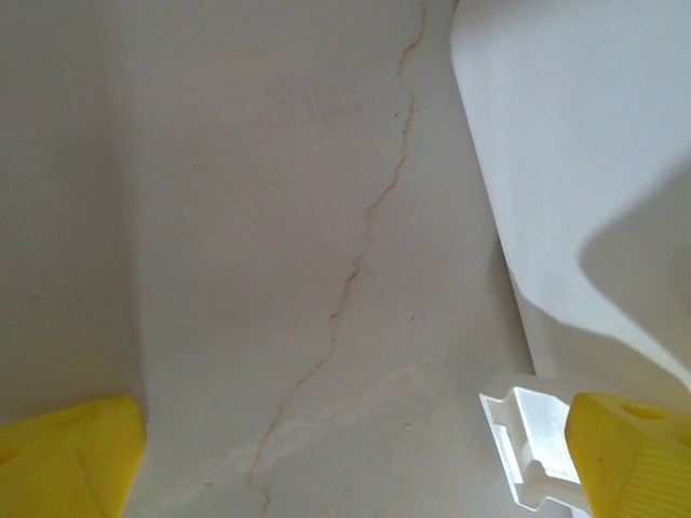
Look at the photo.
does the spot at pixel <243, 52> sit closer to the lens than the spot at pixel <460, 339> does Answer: yes
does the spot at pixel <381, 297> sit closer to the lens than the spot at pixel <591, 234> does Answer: no
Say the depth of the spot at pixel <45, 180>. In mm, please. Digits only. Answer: 78
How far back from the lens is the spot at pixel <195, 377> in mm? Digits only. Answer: 96
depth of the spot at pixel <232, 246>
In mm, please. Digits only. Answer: 94
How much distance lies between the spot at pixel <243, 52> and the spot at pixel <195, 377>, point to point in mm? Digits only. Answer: 72
